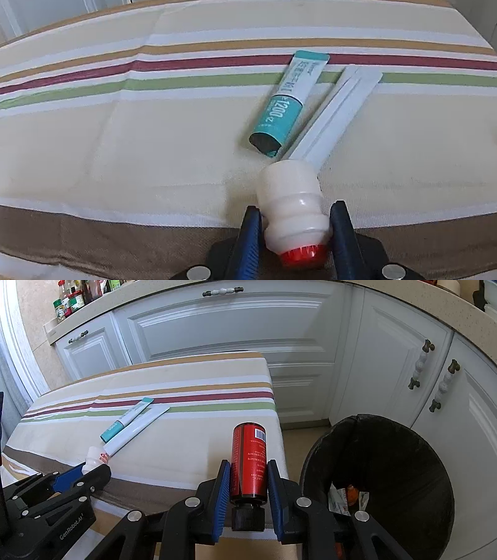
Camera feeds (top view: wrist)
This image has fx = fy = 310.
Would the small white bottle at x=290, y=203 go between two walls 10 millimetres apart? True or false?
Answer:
false
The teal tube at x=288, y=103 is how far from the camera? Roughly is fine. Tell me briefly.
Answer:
Estimated at 157 millimetres.
